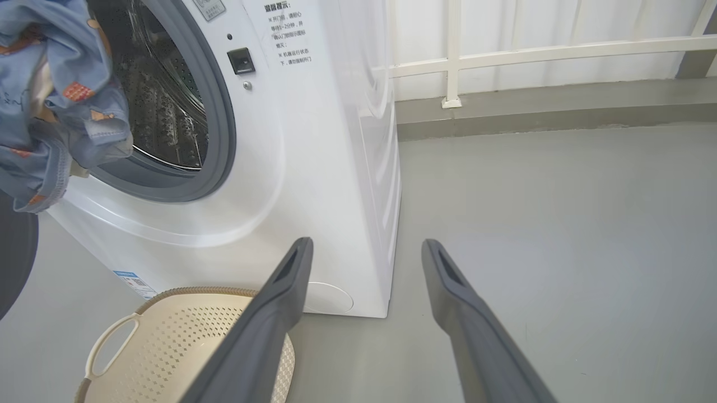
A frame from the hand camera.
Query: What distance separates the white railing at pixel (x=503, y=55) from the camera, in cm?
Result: It's roughly 90.7 centimetres from the lens.
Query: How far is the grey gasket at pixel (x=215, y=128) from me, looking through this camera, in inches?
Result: 12.4 inches, roughly.
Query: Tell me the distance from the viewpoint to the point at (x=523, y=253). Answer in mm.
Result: The camera is 574 millimetres from the point at (x=523, y=253).
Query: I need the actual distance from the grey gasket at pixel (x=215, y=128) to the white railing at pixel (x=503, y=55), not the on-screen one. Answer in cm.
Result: My estimate is 97.3 centimetres.
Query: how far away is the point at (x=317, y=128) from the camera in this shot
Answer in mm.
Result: Estimated at 275 millimetres.
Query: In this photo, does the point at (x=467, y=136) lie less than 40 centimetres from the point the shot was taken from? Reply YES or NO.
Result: NO.
